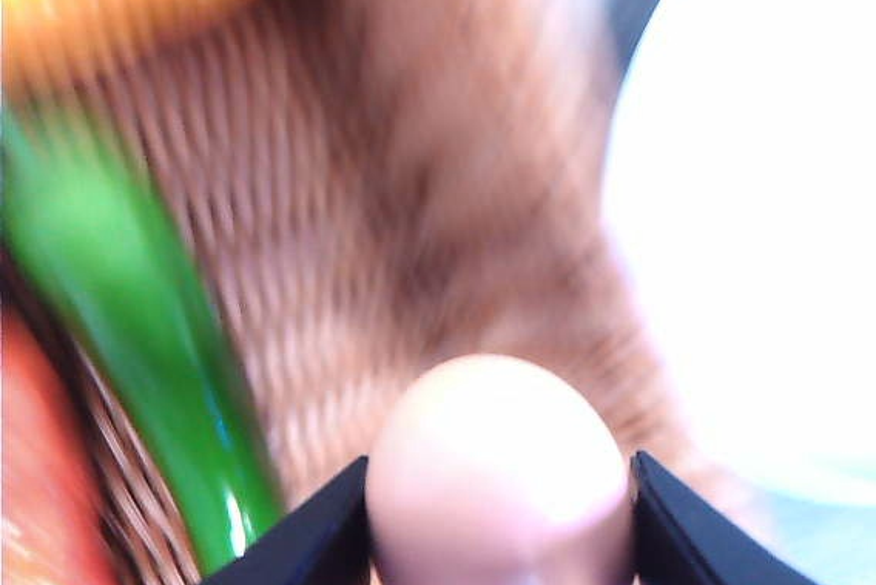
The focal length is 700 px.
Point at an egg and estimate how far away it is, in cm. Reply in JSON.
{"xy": [498, 496], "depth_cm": 9.2}
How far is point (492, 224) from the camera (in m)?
0.179
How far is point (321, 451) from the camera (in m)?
0.193
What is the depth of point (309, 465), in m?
0.192
